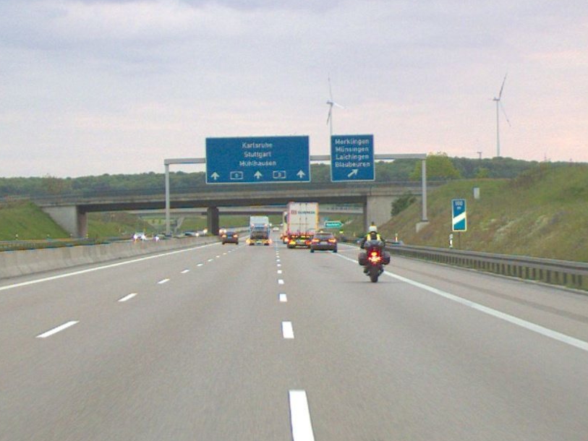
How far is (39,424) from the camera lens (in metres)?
19.0

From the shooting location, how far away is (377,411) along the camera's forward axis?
67.8 feet

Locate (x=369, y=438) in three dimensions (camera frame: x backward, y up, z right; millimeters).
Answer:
(-18020, -1578, 550)

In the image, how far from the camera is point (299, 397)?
874 inches

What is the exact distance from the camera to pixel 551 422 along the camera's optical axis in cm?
1960

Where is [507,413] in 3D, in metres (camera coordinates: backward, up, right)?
(-20.41, -1.58, 1.76)

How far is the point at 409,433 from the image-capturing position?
1849 centimetres

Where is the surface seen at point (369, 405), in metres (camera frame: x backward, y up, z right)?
(-21.16, -1.57, 0.64)

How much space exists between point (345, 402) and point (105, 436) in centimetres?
413

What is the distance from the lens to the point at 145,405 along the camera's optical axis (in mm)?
20938

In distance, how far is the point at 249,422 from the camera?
1923cm

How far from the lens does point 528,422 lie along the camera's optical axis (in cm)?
1950

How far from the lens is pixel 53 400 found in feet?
71.6
